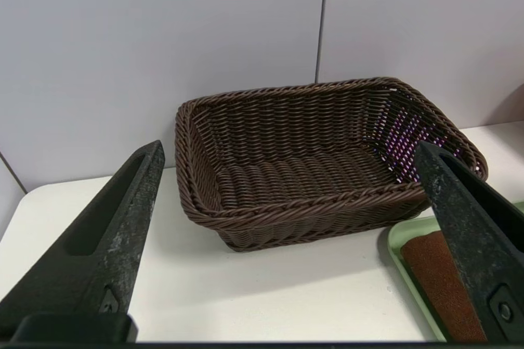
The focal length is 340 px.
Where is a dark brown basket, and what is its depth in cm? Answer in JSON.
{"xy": [297, 173], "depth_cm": 44.8}
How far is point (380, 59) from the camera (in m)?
0.432
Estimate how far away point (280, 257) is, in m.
0.364
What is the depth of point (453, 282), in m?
0.285
